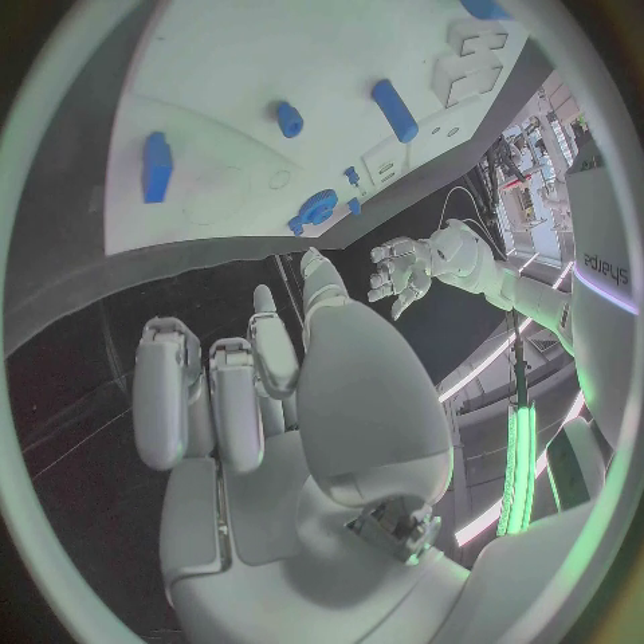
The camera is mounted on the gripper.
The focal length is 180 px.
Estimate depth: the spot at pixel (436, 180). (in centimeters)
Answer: Approx. 41.3 cm
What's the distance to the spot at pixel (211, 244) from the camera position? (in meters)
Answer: Approx. 0.196 m
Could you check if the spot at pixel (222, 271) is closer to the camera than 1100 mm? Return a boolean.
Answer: True
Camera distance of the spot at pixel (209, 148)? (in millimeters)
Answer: Approx. 85 mm
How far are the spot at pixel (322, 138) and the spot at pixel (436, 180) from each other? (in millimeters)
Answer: Approx. 508 mm
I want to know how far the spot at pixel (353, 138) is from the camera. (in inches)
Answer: Approx. 5.7 in
